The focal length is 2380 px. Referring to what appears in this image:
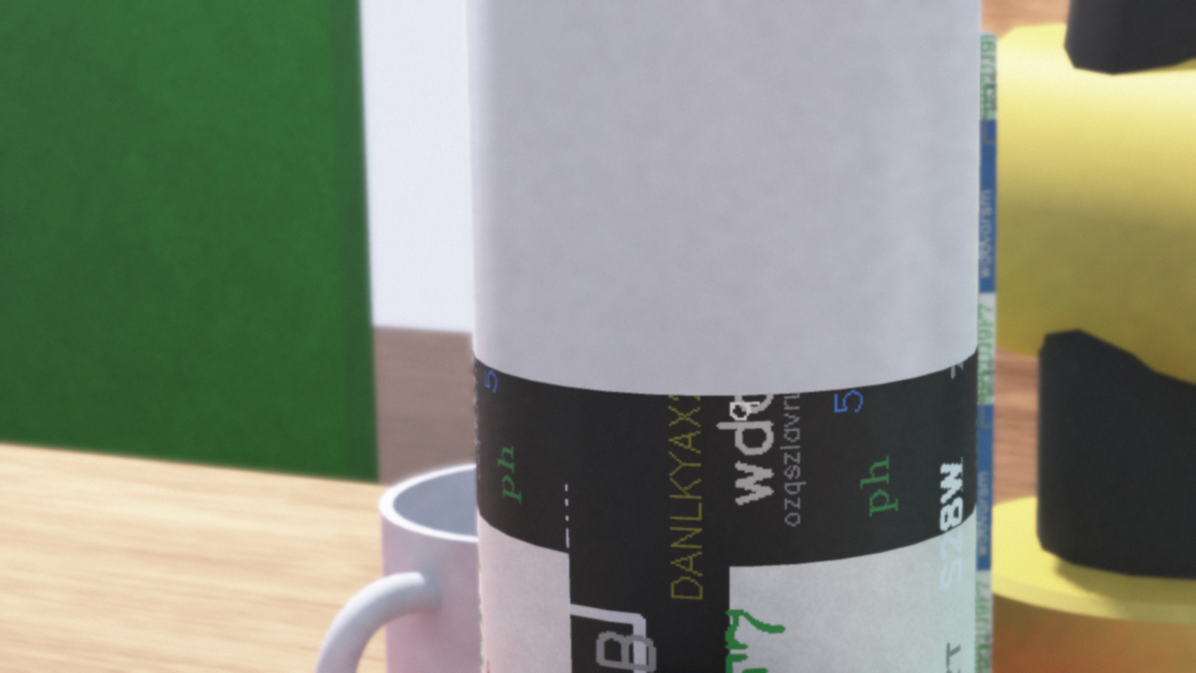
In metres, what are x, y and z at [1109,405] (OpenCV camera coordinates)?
(0.147, 0.020, 0.683)

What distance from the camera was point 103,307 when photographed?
9.974 ft

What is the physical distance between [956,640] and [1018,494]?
85.52 inches

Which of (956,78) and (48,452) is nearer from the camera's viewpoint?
(956,78)

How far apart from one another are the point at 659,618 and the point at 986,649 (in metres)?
0.257

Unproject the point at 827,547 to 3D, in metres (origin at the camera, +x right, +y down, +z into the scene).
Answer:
(0.037, 0.034, 0.381)

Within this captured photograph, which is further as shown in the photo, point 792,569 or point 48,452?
point 48,452

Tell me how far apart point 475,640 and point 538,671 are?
0.183m

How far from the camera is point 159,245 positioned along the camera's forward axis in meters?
2.983

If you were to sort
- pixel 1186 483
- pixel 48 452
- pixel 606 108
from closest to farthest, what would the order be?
pixel 606 108
pixel 1186 483
pixel 48 452

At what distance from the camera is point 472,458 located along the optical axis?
4563 millimetres

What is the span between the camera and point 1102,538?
69.2cm

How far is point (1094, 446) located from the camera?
2.260 ft

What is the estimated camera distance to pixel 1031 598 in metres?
0.678

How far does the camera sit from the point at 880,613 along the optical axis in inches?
15.24

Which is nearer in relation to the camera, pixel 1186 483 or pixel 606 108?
pixel 606 108

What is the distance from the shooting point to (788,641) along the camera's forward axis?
1.253ft

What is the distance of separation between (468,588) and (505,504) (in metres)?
0.181

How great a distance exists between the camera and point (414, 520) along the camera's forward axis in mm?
632

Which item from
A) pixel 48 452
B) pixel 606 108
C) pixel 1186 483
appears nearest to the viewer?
pixel 606 108

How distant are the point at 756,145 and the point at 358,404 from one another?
258.1 centimetres

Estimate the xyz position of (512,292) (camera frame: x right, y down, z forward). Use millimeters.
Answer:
(-14, -7, 390)

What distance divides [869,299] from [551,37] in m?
0.065
